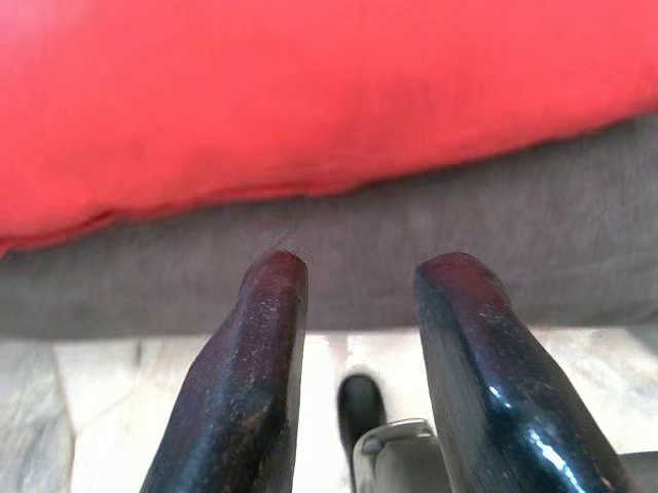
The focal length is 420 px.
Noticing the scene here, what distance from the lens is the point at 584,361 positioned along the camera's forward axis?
652 mm

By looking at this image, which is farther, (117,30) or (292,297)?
(117,30)

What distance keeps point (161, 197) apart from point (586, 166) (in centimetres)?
23.3

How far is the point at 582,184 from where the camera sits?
0.799 feet

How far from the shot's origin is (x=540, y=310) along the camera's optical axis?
0.285 meters

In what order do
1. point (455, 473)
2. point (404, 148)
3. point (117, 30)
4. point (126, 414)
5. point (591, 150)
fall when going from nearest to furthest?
point (455, 473) < point (117, 30) < point (404, 148) < point (591, 150) < point (126, 414)

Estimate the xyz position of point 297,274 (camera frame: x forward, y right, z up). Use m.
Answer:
(0.087, -0.007, -0.006)

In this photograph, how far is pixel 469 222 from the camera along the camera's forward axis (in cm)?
24.5

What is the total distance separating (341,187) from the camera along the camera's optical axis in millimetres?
233

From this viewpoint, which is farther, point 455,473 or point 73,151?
point 73,151

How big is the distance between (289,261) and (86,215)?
5.89 inches

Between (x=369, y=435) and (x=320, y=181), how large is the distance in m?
0.279

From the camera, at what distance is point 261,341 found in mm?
63

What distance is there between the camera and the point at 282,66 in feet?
0.487

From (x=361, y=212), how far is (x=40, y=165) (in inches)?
6.06

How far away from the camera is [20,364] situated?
0.660 metres

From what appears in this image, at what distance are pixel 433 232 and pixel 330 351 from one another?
17.77 inches

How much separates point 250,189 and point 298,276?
13.1cm

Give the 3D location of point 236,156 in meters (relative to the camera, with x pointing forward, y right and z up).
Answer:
(0.171, -0.038, 0.036)

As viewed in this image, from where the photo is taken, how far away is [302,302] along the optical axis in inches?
3.16

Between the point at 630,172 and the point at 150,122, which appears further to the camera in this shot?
the point at 630,172

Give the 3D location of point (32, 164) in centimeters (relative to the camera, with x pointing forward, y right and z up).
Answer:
(16.9, -12.1, 3.2)

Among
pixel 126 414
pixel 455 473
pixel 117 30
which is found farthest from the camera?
pixel 126 414
